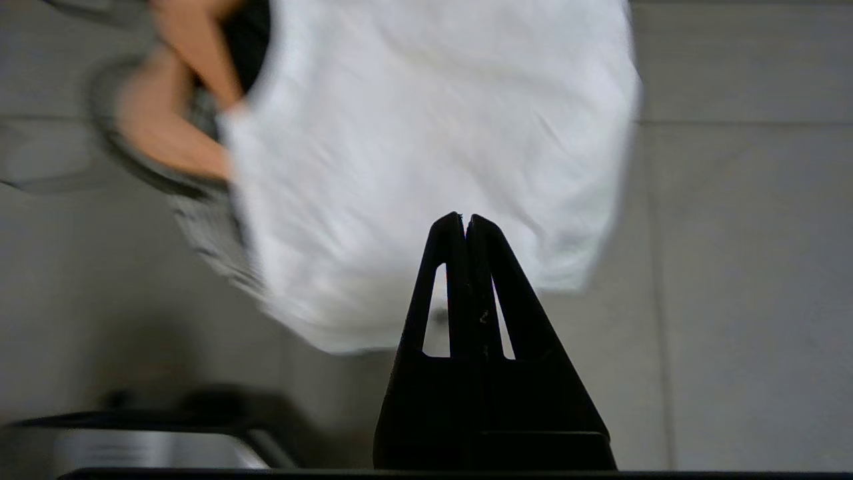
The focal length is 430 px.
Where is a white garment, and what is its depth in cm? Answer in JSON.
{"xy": [436, 107], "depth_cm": 36.3}
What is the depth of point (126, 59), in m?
0.76
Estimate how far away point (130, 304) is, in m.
0.70
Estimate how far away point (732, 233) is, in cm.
69.6
